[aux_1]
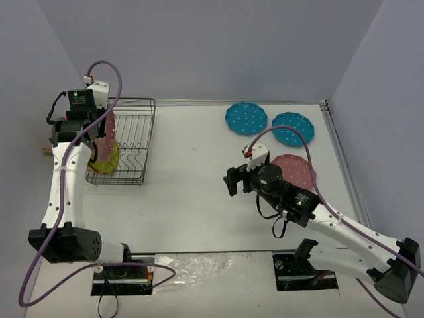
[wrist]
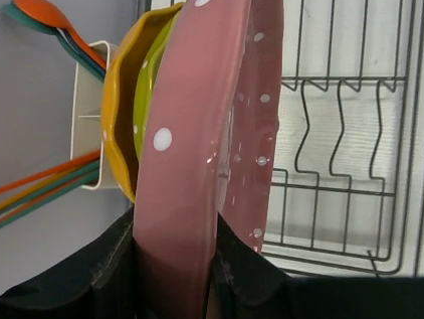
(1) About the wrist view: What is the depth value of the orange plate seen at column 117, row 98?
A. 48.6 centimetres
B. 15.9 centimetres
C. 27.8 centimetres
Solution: C
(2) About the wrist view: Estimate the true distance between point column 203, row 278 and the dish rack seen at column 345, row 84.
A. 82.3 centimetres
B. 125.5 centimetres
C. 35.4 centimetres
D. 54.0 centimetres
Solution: C
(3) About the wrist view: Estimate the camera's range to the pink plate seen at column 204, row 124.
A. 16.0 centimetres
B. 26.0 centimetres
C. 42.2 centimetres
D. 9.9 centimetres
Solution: D
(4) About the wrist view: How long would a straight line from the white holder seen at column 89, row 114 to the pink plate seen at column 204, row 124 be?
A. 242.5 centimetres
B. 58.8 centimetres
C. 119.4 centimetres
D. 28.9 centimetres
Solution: D
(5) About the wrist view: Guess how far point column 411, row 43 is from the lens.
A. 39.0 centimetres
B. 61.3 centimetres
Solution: A
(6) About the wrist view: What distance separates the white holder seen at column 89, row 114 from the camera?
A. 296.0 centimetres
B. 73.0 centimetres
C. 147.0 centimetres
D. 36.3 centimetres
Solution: D
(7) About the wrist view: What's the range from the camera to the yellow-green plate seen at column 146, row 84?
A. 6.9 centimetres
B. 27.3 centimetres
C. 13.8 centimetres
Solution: B
